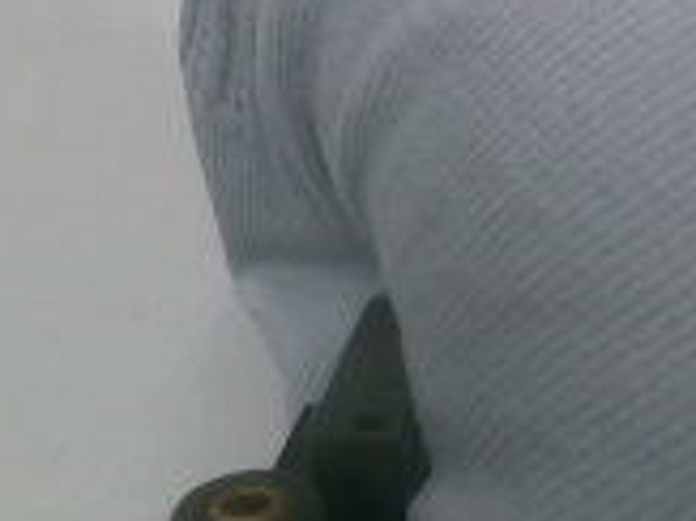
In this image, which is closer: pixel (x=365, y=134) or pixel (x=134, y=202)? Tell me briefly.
It looks like pixel (x=365, y=134) is nearer.
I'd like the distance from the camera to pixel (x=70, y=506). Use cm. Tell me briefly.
About 20.9 cm.
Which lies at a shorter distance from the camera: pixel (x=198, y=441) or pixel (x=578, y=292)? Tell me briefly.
Pixel (x=578, y=292) is nearer the lens.
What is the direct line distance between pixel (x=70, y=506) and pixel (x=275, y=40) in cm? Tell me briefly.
15.0 cm or so.
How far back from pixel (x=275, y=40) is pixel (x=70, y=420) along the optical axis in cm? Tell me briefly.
Something like 12.7 cm.
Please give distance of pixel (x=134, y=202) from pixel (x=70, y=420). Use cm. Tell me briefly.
About 5.3 cm apart.
